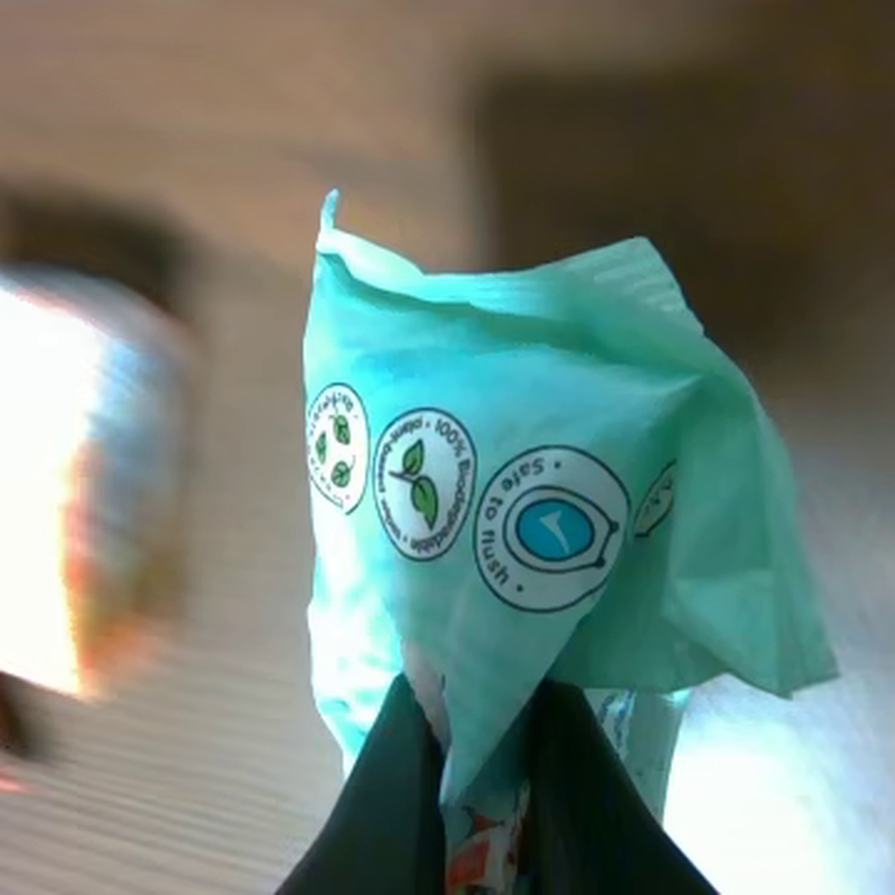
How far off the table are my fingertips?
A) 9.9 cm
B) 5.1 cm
B
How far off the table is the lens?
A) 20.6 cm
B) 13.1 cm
B
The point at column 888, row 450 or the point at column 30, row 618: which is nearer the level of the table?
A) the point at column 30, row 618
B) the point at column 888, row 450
B
